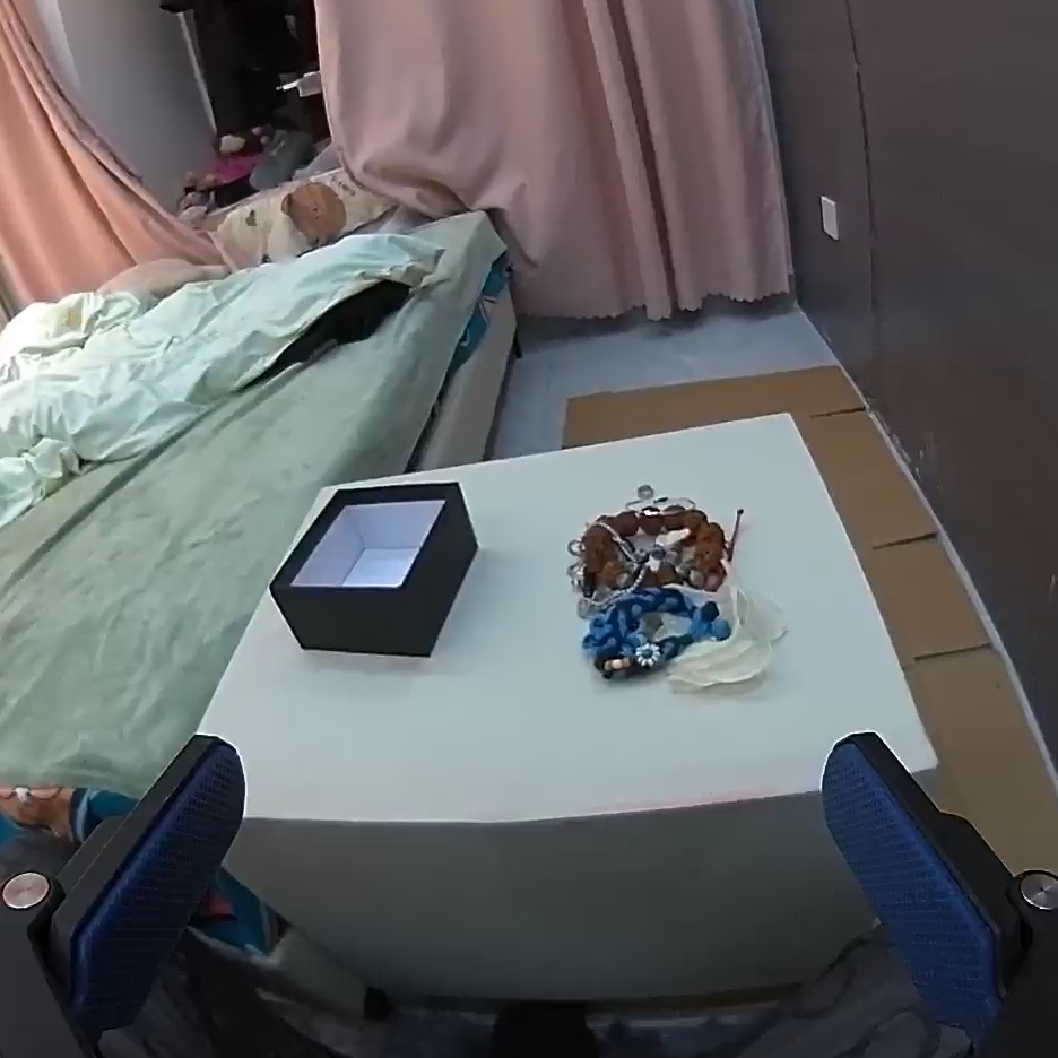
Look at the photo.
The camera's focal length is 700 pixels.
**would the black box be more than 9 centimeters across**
Yes.

